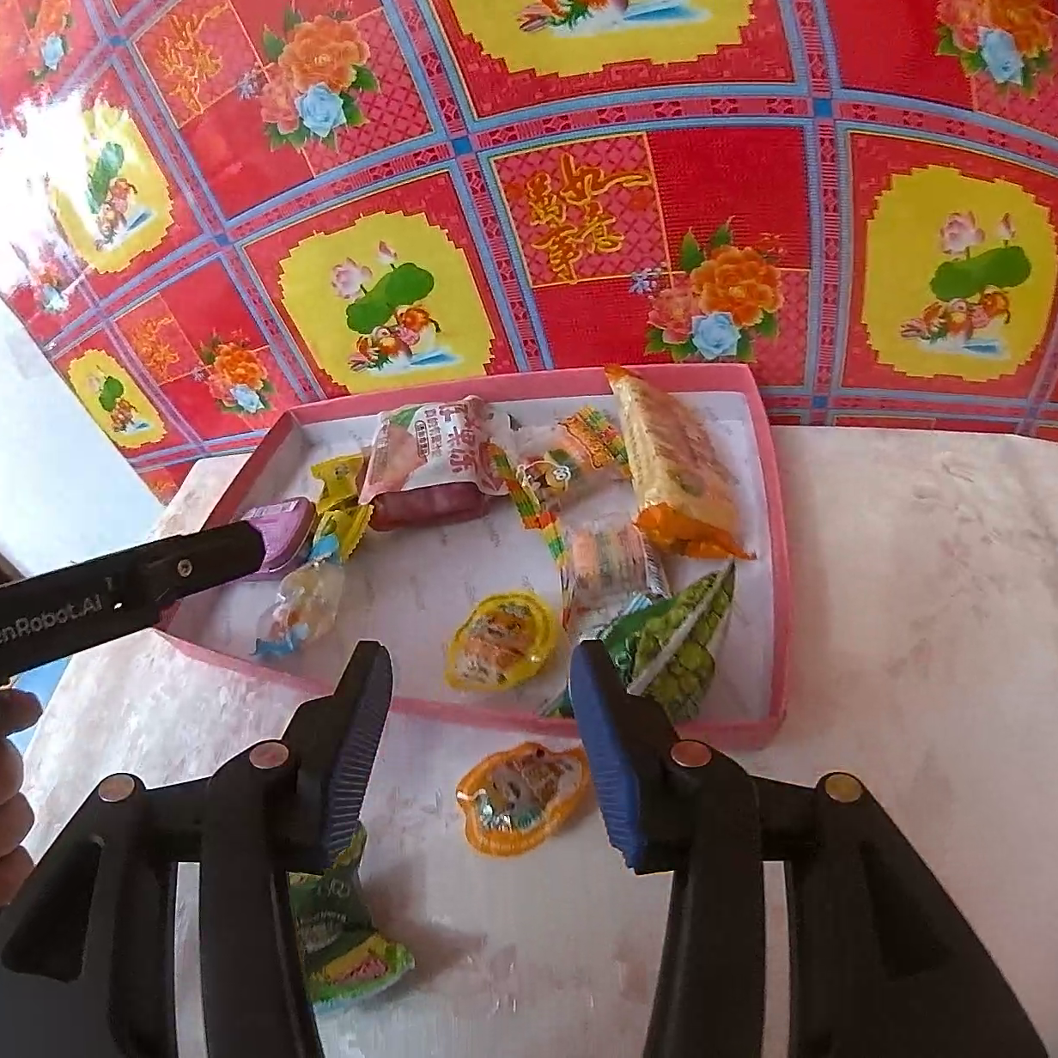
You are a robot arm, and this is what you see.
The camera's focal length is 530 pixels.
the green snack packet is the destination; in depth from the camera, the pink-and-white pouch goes closer
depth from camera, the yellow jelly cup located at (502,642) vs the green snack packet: farther
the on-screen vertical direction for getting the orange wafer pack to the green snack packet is down
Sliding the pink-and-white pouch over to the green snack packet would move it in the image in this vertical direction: down.
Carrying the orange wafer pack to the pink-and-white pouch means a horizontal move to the left in the frame.
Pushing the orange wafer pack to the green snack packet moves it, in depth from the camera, closer
